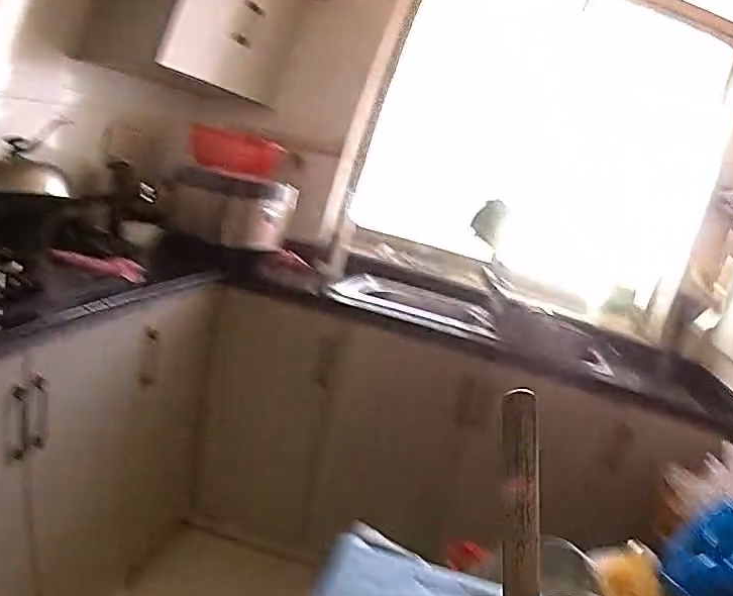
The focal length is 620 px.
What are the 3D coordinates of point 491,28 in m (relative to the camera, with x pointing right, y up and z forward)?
(0.373, 0.969, 2.033)

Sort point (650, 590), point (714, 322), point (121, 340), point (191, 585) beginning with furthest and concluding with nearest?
point (714, 322)
point (191, 585)
point (121, 340)
point (650, 590)

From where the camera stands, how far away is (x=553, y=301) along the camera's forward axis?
203.8 cm

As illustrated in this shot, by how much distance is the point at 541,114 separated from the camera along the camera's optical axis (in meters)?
2.012

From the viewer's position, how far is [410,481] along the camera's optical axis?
158.5 centimetres

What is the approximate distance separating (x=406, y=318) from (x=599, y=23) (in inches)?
50.93

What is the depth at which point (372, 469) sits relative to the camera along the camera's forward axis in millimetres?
1605

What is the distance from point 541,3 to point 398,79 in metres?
0.565

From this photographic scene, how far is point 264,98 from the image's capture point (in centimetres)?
205.2

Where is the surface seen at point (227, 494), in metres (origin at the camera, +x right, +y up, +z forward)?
(-0.422, -0.544, 1.727)

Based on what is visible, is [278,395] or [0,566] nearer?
[0,566]

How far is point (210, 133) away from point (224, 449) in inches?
36.97

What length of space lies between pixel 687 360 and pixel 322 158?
1.389 meters

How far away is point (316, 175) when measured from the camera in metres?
2.110

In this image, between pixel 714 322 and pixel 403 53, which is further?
pixel 403 53

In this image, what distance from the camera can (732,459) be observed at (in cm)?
115.0

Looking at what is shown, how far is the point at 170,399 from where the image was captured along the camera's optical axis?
148.3 cm
